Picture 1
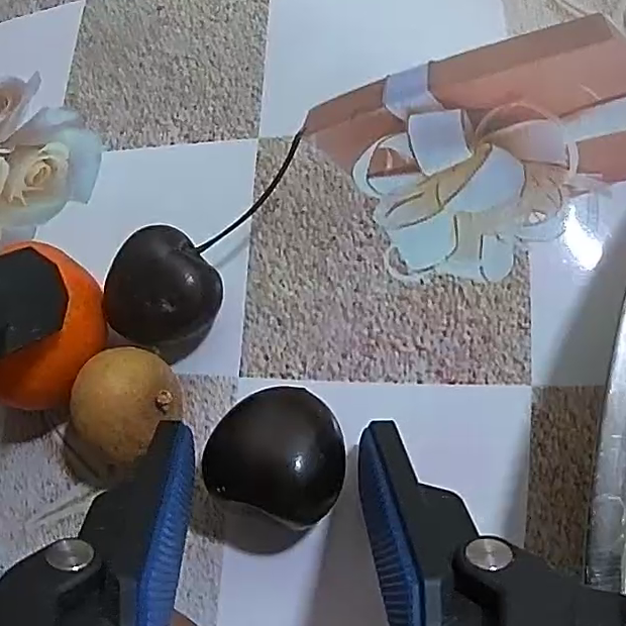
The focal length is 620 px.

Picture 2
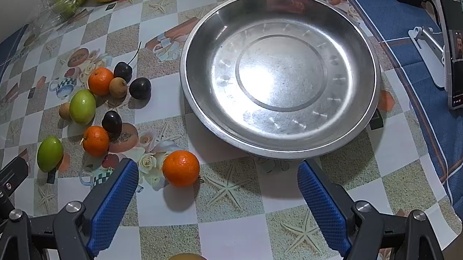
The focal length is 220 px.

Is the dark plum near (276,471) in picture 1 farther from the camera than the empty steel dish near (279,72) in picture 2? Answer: No
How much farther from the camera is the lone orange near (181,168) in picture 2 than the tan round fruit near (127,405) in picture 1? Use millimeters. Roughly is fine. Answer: 73
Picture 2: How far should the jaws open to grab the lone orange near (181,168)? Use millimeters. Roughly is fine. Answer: 37
